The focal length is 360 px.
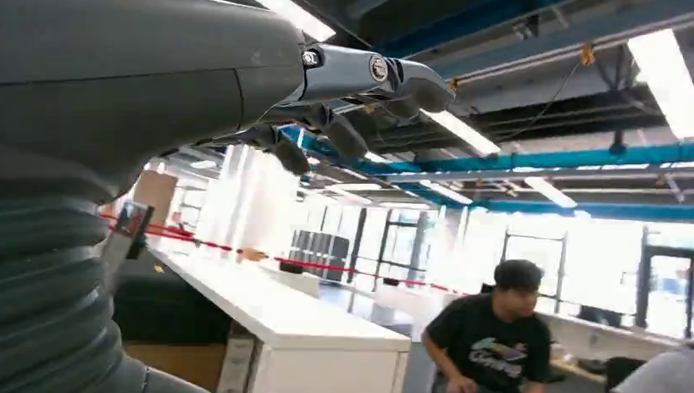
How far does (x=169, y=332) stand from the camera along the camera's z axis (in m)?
0.654

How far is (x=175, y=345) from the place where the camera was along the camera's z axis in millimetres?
659

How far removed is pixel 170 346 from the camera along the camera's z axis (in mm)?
654

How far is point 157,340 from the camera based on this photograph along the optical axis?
0.645m
